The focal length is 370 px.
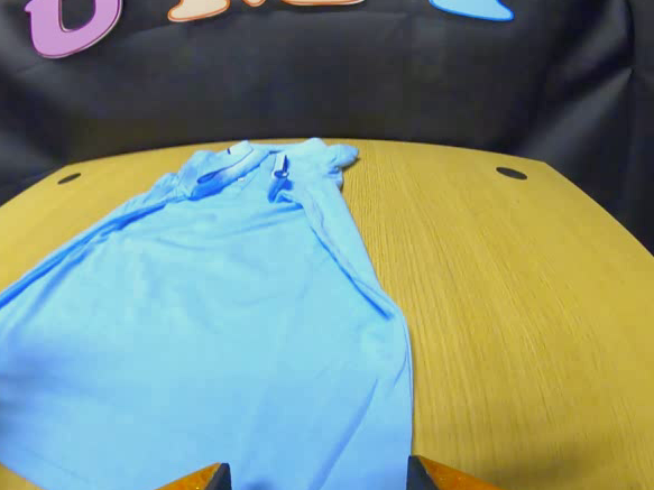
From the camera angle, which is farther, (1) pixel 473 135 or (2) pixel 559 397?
(1) pixel 473 135

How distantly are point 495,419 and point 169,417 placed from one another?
18.7 centimetres

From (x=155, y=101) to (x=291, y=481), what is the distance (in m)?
0.743

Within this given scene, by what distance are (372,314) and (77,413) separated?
213 millimetres

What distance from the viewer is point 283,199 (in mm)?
398

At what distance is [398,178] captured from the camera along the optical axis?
1.568 ft

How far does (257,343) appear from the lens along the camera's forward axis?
0.219m

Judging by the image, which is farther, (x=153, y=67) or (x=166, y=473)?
(x=153, y=67)

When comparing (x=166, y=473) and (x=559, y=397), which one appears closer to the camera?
(x=166, y=473)

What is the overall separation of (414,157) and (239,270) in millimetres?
412

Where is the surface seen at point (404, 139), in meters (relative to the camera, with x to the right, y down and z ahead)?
(0.153, -0.245, 0.682)

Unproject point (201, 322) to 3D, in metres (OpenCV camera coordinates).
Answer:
(-0.088, 0.059, 0.235)

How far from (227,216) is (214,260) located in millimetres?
85

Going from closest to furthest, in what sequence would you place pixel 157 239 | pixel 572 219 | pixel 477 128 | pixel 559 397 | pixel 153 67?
1. pixel 559 397
2. pixel 157 239
3. pixel 572 219
4. pixel 153 67
5. pixel 477 128

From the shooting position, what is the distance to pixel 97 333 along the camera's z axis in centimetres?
22.1

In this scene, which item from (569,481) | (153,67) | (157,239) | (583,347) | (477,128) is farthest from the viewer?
(477,128)

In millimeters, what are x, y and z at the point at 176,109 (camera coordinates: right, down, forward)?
(-289, -325, 630)

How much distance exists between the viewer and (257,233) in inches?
13.32

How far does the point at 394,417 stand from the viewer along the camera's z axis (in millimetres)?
168

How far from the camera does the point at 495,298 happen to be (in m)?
0.257

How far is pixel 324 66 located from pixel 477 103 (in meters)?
0.302

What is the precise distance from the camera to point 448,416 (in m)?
0.167

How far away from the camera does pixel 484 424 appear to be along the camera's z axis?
16.1cm
